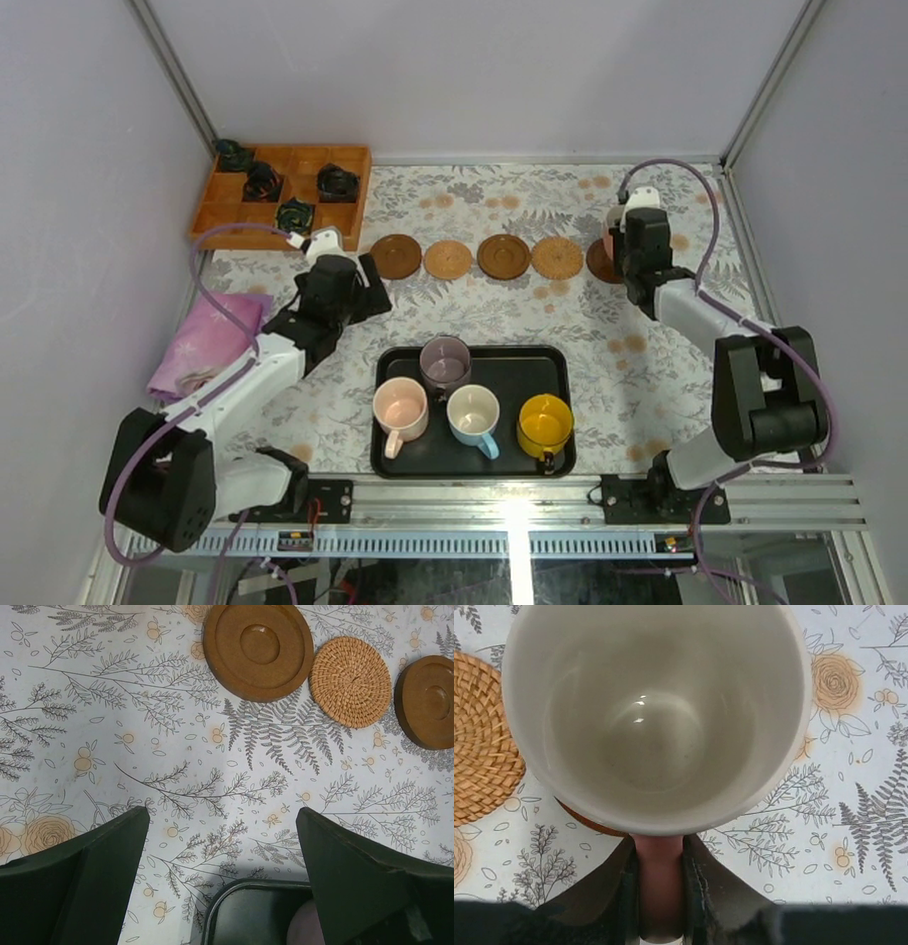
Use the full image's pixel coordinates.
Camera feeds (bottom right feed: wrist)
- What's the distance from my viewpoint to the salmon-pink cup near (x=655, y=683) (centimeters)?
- 15cm.
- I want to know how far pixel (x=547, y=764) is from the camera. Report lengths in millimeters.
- 104mm.
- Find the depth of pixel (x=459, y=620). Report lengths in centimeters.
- 24cm.
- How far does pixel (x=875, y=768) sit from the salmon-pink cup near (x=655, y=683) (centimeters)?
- 20cm.
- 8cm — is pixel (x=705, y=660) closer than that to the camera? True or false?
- False.
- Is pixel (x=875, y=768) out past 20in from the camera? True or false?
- False.
